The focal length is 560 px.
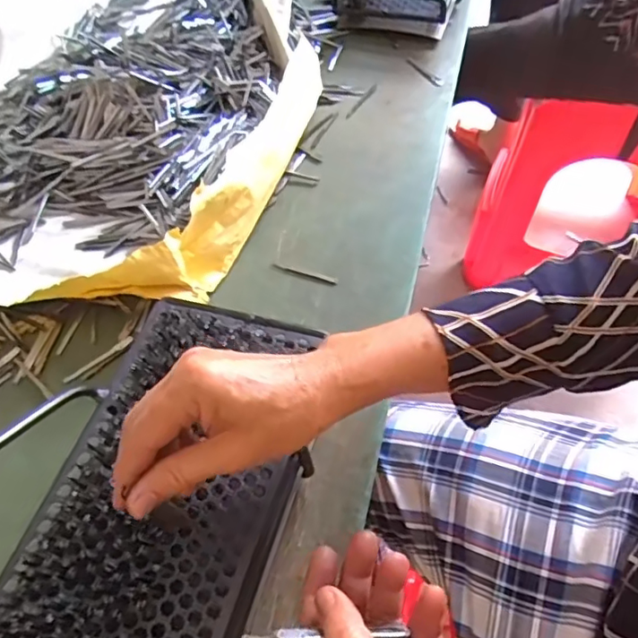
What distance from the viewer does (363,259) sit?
536 millimetres

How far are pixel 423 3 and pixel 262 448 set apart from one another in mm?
655

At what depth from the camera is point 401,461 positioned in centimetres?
48.6

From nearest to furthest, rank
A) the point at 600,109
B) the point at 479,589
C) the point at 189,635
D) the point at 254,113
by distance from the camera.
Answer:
the point at 189,635 < the point at 479,589 < the point at 254,113 < the point at 600,109

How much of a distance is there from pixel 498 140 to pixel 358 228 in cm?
105.6

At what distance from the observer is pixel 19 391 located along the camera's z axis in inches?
19.24

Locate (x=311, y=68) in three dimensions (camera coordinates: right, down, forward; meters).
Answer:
(-0.009, -0.309, 0.685)

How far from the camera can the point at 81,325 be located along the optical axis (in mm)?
517

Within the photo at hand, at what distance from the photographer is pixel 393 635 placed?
286 millimetres

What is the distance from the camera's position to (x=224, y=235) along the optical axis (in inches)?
20.98

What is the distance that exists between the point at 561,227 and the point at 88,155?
1126 millimetres

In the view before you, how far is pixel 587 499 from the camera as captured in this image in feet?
1.367

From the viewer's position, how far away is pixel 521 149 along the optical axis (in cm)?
105.5

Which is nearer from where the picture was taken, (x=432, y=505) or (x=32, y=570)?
(x=32, y=570)

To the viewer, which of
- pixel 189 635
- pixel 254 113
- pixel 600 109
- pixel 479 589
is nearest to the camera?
pixel 189 635

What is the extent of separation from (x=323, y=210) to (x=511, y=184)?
672 millimetres

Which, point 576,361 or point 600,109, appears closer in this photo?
point 576,361

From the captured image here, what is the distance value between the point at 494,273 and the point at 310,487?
2.999 ft

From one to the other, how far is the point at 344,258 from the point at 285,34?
0.364m

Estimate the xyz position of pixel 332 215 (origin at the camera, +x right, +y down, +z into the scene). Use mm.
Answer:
(14, -105, 566)

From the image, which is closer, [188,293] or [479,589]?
[479,589]

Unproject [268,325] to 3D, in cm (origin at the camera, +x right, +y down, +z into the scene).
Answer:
(-3.8, 0.5, 42.2)

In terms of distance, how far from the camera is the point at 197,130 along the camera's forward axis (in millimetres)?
628
